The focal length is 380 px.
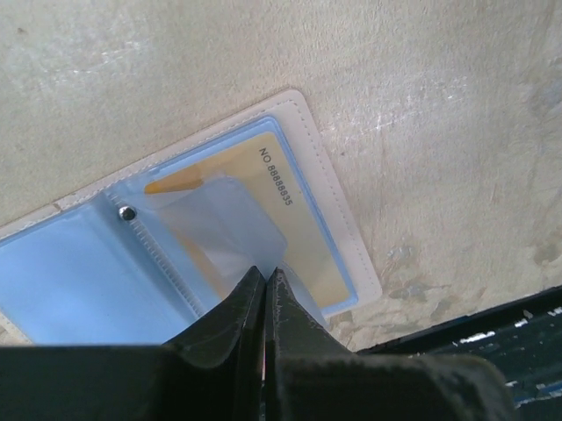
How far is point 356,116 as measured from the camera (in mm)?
142

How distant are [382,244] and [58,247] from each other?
138 mm

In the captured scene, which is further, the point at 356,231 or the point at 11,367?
the point at 356,231

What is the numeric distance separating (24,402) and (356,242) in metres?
0.148

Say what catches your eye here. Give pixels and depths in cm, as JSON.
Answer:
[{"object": "gold credit card", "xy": [300, 232], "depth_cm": 16.3}]

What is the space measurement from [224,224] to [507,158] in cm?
12.1

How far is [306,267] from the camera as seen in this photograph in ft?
0.563

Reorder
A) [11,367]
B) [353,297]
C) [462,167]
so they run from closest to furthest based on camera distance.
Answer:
[11,367]
[462,167]
[353,297]

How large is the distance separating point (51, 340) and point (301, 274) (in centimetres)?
12.2

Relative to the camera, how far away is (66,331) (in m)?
0.175

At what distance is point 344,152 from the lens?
0.148m

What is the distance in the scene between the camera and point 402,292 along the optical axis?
18.4cm

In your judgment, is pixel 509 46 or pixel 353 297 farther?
pixel 353 297

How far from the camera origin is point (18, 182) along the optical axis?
0.143 meters

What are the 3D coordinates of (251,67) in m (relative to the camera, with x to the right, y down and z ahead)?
(-0.010, -0.050, 0.132)

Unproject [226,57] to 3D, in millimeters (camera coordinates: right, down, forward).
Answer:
(-19, -52, 129)

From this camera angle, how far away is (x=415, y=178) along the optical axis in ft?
0.512

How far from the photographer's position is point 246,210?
0.506 ft
